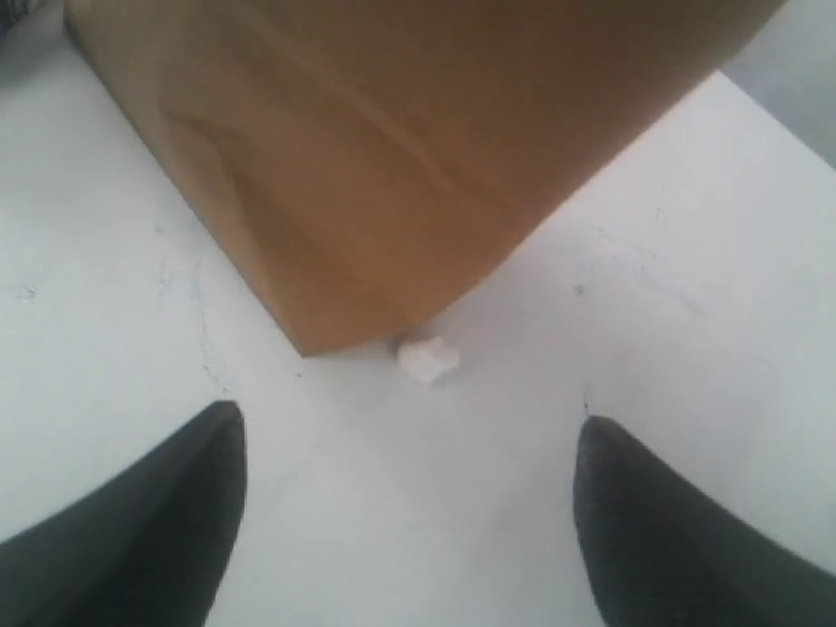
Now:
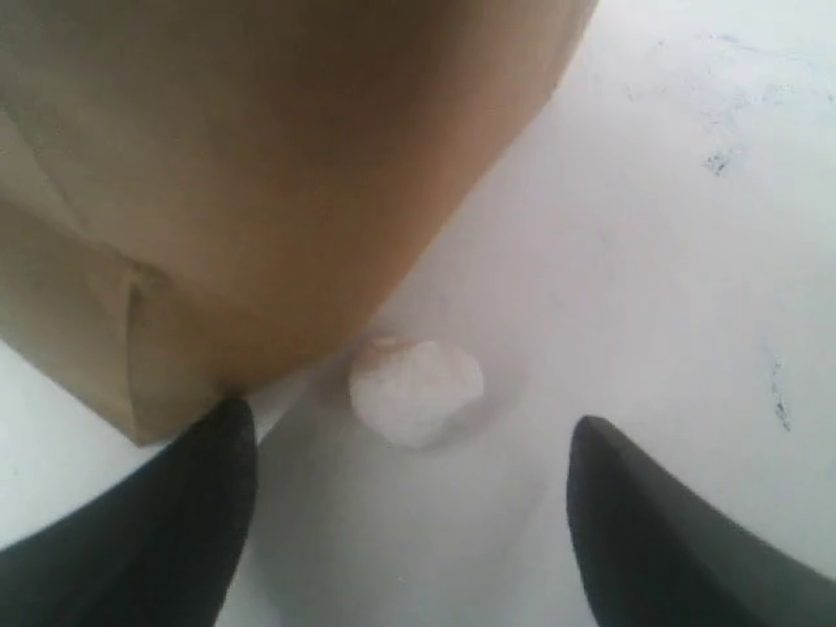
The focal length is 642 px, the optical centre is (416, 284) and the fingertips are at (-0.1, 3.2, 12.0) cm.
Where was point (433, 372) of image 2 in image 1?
[439, 352]
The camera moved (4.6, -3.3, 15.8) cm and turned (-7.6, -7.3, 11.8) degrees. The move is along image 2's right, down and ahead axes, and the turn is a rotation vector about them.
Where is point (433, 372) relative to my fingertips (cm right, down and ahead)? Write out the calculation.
Match in image 1: (439, 352)
Lens distortion: small
Corrected for the turn = (439, 352) rotated by (7.6, 7.3, -11.8) degrees = (526, 253)
Parallax in y = 253 - 372 = -119 px
Pixels from centre = 253 - 284 = -31 px
Depth = (focal length * move down - pixels from centre * move ahead) / parallax = (642 * (-3.3) - (-31) * 15.8) / (-119) = (-2118.6 - (-489.8)) / (-119) = -1628.8 / (-119) = 13.7 cm
Right of the camera = (x - centre x) * depth / focal length = (433 - 416) * 13.7 / 642 = 0.4 cm
Down from the camera = (y - centre y) * depth / focal length = (372 - 284) * 13.7 / 642 = 1.9 cm
Offset = (right, down, depth) - fingertips = (0.4, 1.9, 13.7) - (-0.1, 3.2, 12.0) = (0.5, -1.3, 1.7) cm
Is that point where the fingertips would close? no
